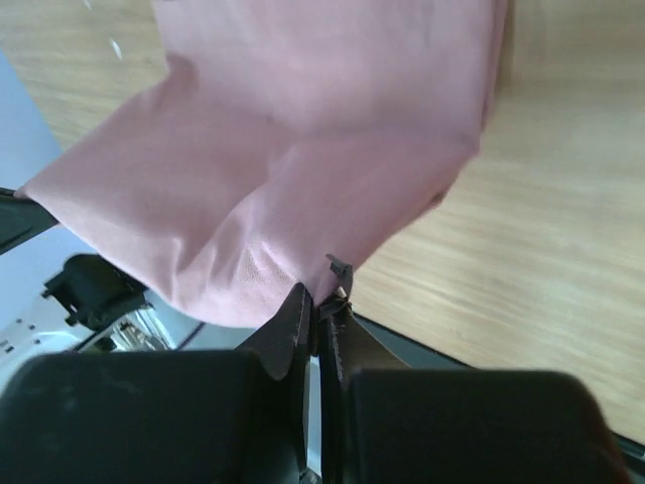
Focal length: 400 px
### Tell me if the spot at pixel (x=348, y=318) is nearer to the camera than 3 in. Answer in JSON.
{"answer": false}

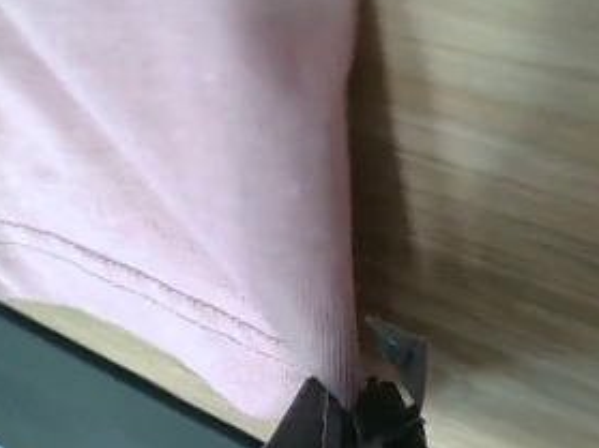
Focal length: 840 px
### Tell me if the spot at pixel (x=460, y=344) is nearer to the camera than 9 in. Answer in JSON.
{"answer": true}

